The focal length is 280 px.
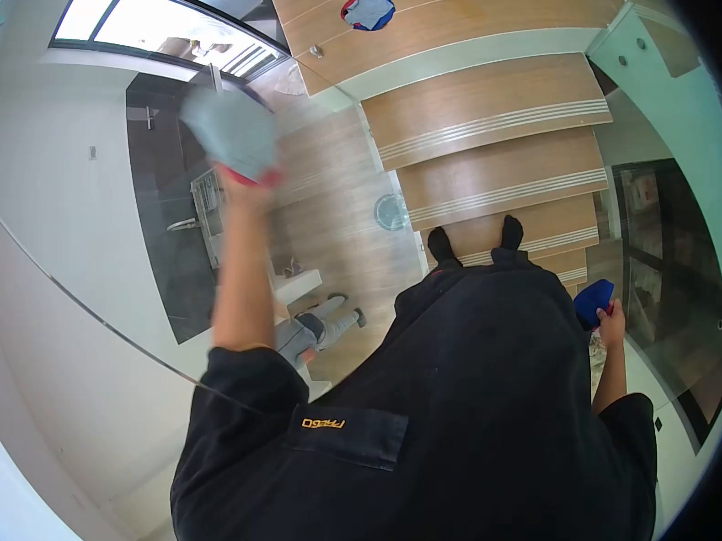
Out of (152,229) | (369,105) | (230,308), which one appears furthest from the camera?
(152,229)

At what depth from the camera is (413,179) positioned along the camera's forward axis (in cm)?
103.1

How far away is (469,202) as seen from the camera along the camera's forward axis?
986 mm

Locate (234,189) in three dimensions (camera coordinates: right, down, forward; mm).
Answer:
(-164, -107, 332)

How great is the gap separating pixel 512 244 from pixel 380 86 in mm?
849

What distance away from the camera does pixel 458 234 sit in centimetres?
119.7

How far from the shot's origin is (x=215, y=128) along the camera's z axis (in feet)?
0.937

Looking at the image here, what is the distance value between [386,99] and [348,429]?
0.944 meters

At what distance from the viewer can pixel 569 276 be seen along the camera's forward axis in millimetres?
1206

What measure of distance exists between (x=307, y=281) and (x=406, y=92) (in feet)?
6.586

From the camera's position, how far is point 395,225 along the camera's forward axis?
7.371ft

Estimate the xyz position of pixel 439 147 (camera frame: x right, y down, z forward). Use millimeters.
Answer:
(268, -398, 841)

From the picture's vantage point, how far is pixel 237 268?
0.341m

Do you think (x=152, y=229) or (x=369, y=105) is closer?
(x=369, y=105)

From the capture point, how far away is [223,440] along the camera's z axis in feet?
0.676

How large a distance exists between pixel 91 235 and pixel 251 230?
205.4cm

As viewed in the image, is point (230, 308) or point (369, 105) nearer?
point (230, 308)

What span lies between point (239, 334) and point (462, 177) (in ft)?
3.104

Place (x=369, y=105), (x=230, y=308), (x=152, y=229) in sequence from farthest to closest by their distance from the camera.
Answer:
(x=152, y=229), (x=369, y=105), (x=230, y=308)

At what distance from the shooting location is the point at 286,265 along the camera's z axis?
9.068 feet

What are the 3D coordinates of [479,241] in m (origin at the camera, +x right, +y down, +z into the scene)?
(0.528, -0.124, 1.165)

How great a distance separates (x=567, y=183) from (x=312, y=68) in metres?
1.027
